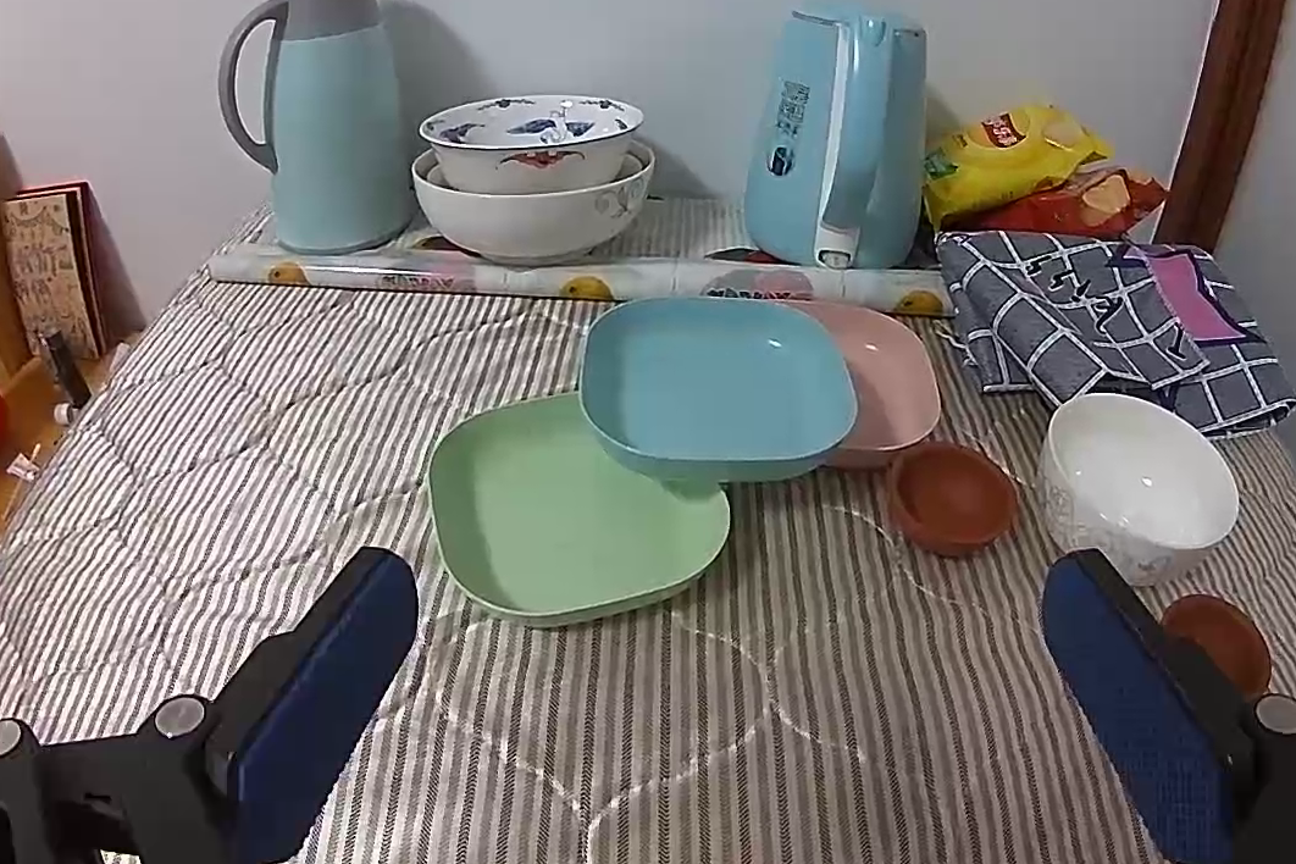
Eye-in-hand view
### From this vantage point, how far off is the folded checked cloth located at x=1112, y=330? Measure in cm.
50 centimetres.

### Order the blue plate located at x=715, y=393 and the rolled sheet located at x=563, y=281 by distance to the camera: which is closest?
The blue plate.

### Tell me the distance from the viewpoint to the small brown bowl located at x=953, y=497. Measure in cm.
40 centimetres.

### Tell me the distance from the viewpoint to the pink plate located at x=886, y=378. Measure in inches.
19 inches.

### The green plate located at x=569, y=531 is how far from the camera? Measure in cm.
36 centimetres.

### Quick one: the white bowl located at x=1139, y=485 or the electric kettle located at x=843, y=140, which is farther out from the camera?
The electric kettle.

